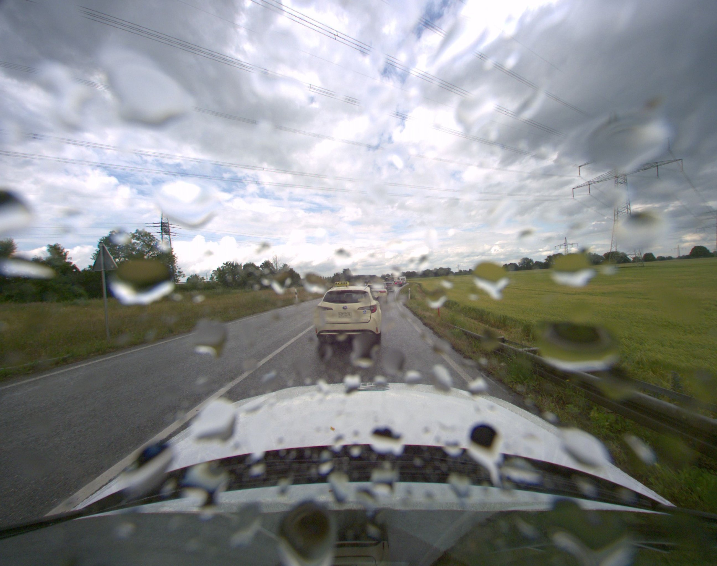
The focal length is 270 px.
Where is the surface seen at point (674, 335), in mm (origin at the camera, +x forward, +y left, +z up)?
(8675, -10055, -1744)

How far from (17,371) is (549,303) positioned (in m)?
23.3

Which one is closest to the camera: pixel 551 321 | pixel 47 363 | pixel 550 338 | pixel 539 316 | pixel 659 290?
pixel 47 363

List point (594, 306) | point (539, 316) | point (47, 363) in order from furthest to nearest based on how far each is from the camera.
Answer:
point (594, 306) > point (539, 316) > point (47, 363)

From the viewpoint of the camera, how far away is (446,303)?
24.3 meters

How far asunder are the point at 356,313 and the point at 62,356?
23.1 ft

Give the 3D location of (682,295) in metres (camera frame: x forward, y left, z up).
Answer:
(18.35, -21.81, -0.98)

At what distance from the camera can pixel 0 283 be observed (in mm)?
33668

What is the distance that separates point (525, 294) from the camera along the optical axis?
26.7 m

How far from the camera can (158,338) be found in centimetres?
806

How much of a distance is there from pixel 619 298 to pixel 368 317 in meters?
22.1

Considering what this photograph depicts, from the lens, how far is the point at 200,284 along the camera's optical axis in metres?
71.2

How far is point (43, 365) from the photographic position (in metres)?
5.37

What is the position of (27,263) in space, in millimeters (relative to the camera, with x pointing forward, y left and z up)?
(34450, 43181, 2263)

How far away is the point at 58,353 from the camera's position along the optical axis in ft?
22.3

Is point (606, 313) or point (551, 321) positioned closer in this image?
point (551, 321)

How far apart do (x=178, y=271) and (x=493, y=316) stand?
57.6 metres

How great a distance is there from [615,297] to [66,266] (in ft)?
208

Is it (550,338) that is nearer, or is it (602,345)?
(602,345)

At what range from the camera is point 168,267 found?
5257 centimetres

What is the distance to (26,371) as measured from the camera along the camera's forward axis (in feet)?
16.3

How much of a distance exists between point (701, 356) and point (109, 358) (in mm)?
13851

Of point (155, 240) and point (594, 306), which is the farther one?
point (155, 240)
